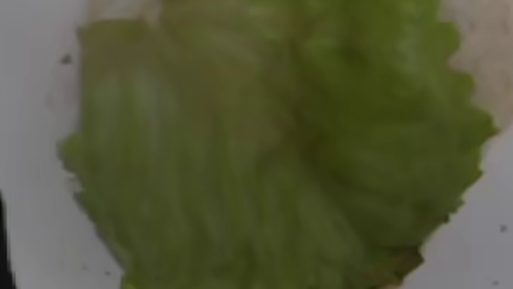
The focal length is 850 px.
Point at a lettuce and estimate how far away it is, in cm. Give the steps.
Pixel: (272, 152)
Endpoints: (162, 12), (419, 246)
Size in the image = sqrt((419 - 162)**2 + (246 - 12)**2) = 348 px
Actual size ~ 6.7 cm
Depth = focal length * actual size / size in the image = 850 * 6.7 / 348 = 16.4 cm
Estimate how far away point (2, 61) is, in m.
0.17
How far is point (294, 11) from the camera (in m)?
0.15
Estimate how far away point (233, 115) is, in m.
0.16
